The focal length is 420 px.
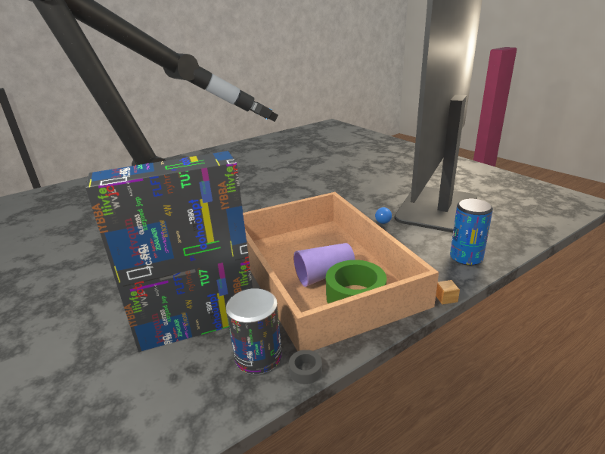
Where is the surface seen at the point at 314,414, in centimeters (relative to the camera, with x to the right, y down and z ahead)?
(4.8, 71.5, 160.7)

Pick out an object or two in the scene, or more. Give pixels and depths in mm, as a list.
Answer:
- ball [383, 216]: 999 mm
- can [254, 331]: 588 mm
- monitor [442, 112]: 867 mm

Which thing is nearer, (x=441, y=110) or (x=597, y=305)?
(x=441, y=110)

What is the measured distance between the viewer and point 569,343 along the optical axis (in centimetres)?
186.2

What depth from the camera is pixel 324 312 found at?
644 mm

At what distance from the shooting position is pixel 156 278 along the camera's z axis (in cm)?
63.7

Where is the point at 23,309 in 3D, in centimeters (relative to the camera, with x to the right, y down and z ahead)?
(-53.0, 15.6, 79.8)

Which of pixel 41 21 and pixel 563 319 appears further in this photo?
pixel 41 21

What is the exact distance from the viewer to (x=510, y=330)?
6.393 ft

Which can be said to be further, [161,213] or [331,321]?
[331,321]

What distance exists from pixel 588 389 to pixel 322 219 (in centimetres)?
140.0

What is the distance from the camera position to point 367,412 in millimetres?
1605

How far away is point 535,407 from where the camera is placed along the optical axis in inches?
62.53

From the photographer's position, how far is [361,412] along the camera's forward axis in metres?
1.607

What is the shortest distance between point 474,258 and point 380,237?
0.626ft

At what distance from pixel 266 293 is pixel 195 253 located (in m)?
0.126

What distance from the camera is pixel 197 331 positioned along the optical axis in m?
0.707

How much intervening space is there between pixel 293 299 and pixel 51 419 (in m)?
0.408
